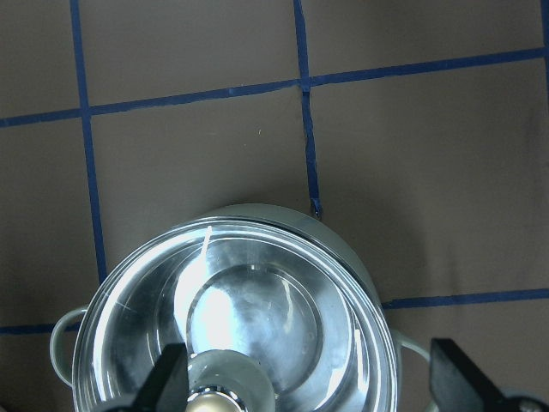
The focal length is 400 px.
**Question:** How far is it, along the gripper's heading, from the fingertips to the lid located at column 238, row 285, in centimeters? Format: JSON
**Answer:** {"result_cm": 22.7}

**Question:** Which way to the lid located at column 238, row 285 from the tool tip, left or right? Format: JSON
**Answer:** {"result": "left"}

